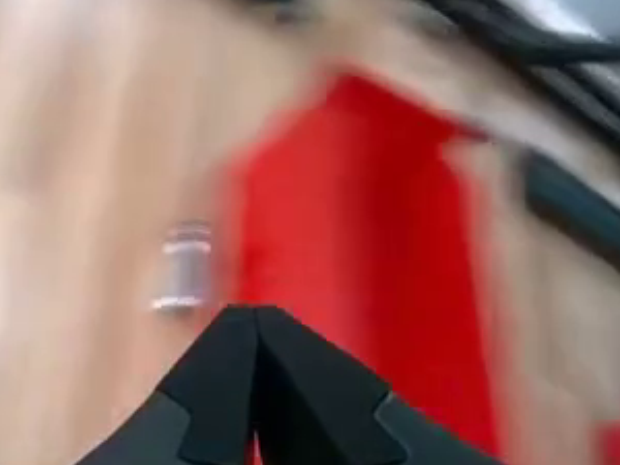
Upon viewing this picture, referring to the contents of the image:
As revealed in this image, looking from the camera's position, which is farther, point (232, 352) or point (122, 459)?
point (232, 352)

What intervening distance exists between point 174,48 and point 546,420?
38.2 cm

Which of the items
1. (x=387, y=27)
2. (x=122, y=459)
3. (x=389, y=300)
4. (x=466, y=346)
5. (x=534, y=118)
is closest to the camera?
(x=122, y=459)

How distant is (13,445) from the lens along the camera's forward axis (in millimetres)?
255

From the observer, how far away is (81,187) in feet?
1.03

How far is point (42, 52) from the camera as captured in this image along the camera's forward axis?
12.59 inches

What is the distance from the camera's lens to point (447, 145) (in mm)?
384

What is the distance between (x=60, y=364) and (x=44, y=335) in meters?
0.01

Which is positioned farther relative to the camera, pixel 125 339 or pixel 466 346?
pixel 466 346

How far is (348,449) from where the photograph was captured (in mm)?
64

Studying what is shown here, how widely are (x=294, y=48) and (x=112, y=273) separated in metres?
0.23

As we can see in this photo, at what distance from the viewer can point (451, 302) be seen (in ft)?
1.20

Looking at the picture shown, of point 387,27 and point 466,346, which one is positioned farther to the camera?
point 387,27

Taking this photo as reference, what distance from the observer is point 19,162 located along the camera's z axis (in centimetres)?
29.4

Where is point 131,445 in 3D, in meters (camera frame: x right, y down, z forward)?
(-0.017, 0.020, 0.061)

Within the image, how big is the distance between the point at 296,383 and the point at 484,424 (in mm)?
277

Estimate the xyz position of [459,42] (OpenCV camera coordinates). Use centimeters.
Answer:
(13.3, -17.3, 63.4)

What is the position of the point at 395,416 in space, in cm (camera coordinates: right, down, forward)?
(0.8, 1.9, 7.1)

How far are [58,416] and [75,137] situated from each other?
135 mm

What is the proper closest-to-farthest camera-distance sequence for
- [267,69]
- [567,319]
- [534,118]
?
[267,69] → [567,319] → [534,118]

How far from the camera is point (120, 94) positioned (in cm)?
34.8

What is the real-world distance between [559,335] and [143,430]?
0.57 m

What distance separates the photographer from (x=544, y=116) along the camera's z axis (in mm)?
702
